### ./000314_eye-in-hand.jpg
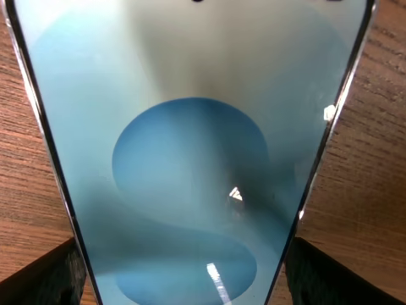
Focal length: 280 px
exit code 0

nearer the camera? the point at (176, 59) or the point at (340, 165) the point at (176, 59)
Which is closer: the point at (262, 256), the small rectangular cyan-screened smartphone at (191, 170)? the small rectangular cyan-screened smartphone at (191, 170)
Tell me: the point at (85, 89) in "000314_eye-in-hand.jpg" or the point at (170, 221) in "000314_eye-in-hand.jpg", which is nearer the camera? the point at (85, 89) in "000314_eye-in-hand.jpg"
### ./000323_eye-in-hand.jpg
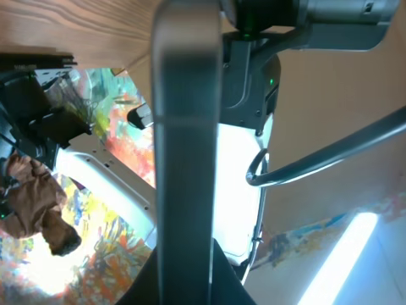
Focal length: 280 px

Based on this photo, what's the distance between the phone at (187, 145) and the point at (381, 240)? 294 cm
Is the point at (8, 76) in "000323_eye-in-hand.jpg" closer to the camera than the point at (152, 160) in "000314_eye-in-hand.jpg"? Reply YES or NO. NO
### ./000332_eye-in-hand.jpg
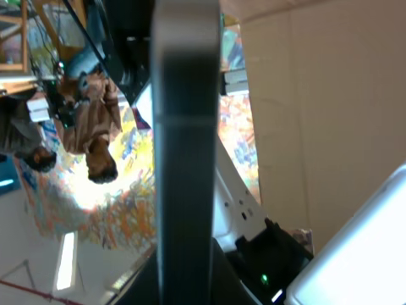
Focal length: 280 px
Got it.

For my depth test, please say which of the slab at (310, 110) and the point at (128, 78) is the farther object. the slab at (310, 110)
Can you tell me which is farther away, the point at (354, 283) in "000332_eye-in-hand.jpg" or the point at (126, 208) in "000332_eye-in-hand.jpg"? the point at (126, 208) in "000332_eye-in-hand.jpg"
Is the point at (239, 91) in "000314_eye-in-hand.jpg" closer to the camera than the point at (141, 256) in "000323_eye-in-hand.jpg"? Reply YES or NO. YES
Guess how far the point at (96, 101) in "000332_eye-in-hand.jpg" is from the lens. 143 cm
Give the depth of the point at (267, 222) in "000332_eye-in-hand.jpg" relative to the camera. 29 cm
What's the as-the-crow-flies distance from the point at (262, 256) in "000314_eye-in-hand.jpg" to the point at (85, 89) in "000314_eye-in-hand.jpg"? 8 cm
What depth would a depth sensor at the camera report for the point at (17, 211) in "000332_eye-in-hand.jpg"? 383 cm
